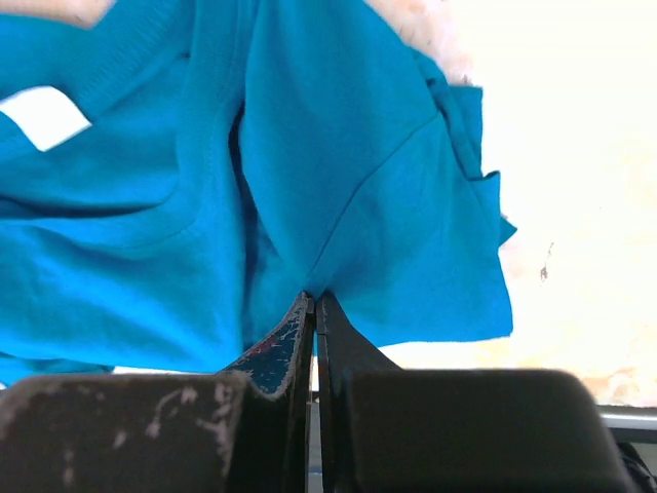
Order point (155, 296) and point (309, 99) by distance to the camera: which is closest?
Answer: point (309, 99)
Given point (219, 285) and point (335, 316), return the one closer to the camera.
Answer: point (335, 316)
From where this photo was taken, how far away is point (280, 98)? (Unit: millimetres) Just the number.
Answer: 158
